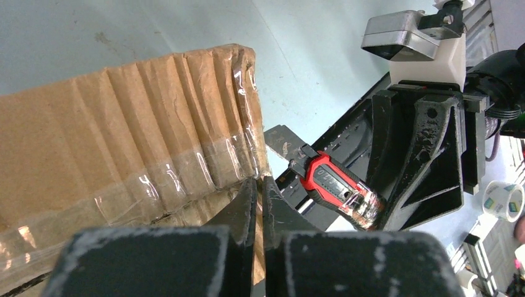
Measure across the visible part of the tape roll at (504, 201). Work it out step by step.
Physical size ≈ 9.3 cm
Edge pixels: (498, 218), (510, 183)
Size in pixels = √((510 − 498)² + (218 − 183)²) = 37 px
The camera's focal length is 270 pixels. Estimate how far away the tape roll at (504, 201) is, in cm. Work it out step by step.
Depth = focal length × physical size / size in pixels = 270 × 9.3 / 37 = 67.9 cm
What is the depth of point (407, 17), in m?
0.174
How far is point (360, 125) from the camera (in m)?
0.451
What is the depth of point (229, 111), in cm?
12.7
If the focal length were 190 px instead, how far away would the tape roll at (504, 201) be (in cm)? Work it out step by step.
Depth = focal length × physical size / size in pixels = 190 × 9.3 / 37 = 47.8 cm
